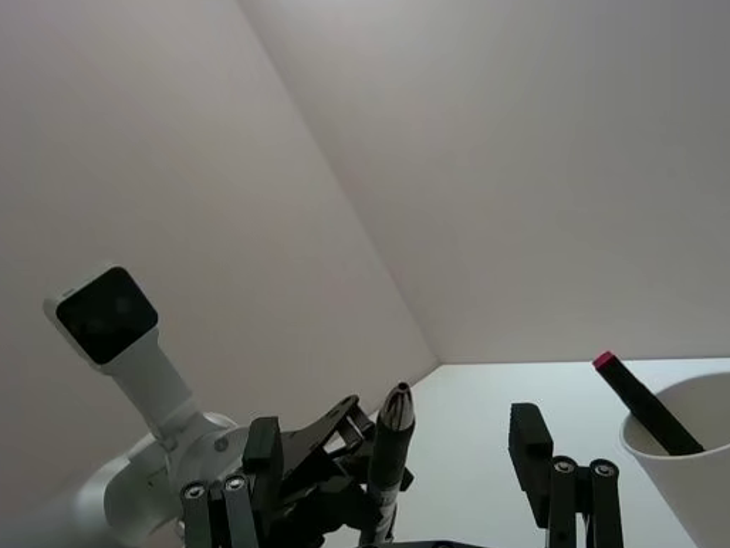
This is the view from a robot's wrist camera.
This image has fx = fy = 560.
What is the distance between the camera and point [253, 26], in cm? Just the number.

100.1

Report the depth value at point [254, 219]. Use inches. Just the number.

38.0

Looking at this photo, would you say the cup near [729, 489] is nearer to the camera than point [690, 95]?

Yes.

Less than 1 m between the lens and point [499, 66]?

Yes.

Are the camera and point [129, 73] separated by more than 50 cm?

Yes.

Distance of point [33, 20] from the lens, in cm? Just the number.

82.3

